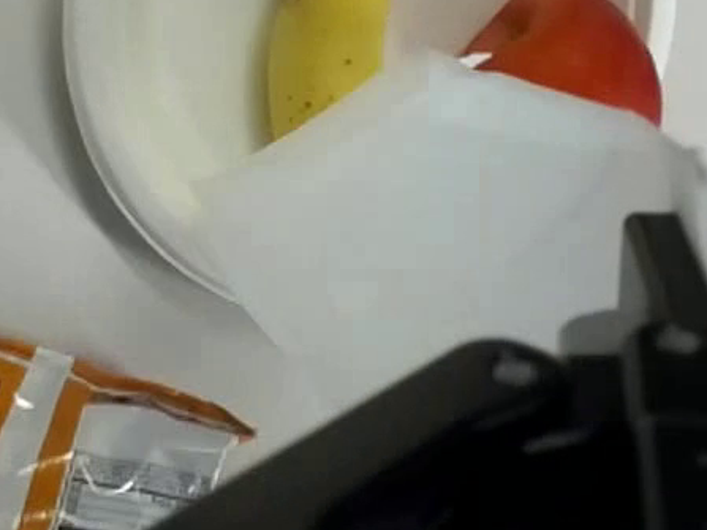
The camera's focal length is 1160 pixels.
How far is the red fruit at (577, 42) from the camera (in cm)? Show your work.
True size ~ 5.9 cm
Endpoints: (492, 16), (652, 66)
Size in pixels = sqrt((652 - 492)**2 + (66 - 16)**2) = 168 px
Distance from the camera = focal length * true size / size in pixels = 1160 * 5.9 / 168 = 40.7 cm
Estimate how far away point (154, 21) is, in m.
0.385
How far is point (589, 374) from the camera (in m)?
0.129
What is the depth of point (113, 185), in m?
0.385
